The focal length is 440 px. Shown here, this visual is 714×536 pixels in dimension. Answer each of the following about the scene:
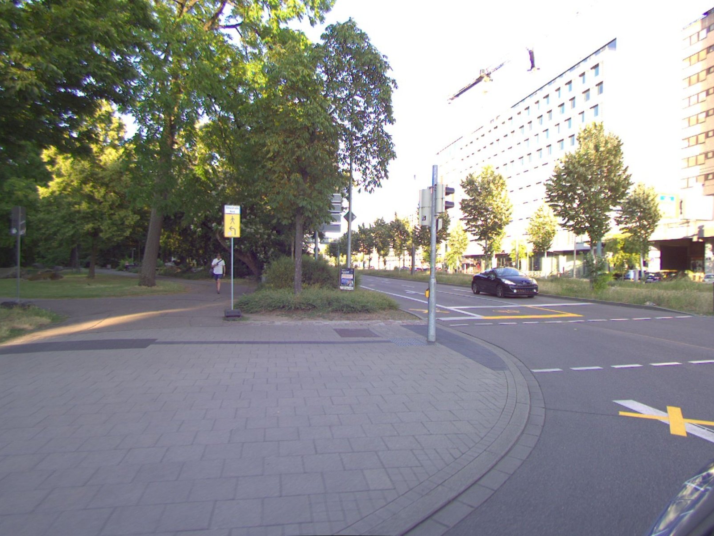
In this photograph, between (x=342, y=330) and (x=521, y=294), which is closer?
(x=342, y=330)

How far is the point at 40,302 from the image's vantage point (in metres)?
14.6

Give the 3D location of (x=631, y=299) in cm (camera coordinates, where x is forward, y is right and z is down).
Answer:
(1686, 1023, 111)

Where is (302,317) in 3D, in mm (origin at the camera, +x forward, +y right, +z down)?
(11838, -1453, 1281)

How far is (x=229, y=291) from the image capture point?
831 inches

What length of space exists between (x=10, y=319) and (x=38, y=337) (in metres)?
3.60

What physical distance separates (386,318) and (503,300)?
881cm

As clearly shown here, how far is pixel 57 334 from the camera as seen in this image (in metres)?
8.66

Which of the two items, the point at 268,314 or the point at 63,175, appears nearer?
the point at 268,314

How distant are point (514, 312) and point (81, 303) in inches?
549

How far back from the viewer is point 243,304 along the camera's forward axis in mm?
13466

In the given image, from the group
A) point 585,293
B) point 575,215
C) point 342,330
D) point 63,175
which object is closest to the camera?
point 342,330

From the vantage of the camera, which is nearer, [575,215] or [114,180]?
[575,215]

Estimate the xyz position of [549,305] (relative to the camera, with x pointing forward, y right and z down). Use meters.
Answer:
(16.17, 6.91, 1.29)

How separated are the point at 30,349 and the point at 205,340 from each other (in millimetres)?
2839

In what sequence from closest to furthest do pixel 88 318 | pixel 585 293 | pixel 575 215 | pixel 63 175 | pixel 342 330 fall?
1. pixel 342 330
2. pixel 88 318
3. pixel 585 293
4. pixel 575 215
5. pixel 63 175

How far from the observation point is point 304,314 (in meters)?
12.4

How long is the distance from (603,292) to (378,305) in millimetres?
12630

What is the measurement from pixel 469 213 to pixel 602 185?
11483mm

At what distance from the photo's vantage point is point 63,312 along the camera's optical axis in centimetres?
1239

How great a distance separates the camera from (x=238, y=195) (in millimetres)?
24378

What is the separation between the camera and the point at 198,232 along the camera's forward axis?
3138 centimetres

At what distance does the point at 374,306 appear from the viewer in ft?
42.8
